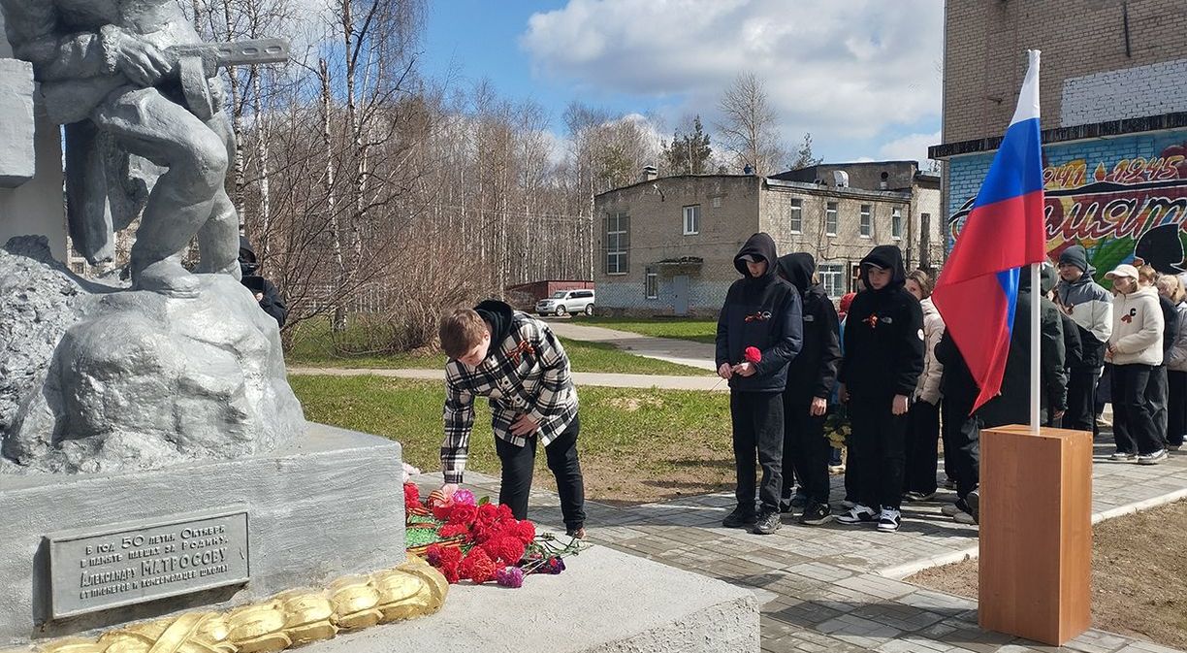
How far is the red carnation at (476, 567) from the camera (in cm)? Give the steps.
Edge pixels: (479, 546), (479, 583)
Real size ~ 14.6 cm
Size in the image = 583 - 546 = 37 px
Focal length ~ 930 px
Depth = focal length * real size / size in the image = 930 * 14.6 / 37 = 367.0 cm
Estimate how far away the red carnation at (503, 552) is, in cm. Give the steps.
Edge pixels: (481, 547), (525, 547)
Real size ~ 17.6 cm
Size in the image = 525 - 481 = 44 px
Depth = focal length * real size / size in the image = 930 * 17.6 / 44 = 372.0 cm
